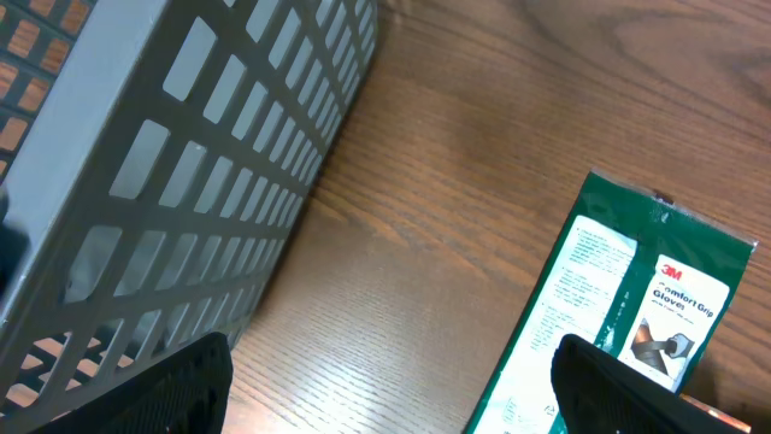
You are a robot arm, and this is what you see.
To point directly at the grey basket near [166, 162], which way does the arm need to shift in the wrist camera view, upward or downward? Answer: The gripper should go up.
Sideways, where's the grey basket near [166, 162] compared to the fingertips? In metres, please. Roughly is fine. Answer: 0.07m to the left or so.
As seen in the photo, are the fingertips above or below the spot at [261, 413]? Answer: The fingertips appear above the spot at [261, 413] in the photo.
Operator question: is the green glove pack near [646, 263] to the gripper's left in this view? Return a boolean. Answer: False
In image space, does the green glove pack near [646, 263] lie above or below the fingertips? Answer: The green glove pack near [646, 263] appears above the fingertips in the shot.
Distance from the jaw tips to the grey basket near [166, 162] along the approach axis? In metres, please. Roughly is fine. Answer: Looks like 0.06m.
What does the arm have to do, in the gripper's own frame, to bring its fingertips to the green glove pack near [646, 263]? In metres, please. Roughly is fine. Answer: It's 0.21m to the right, 0.10m down and 0.19m forward.
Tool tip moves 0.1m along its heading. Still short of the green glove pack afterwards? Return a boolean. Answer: True
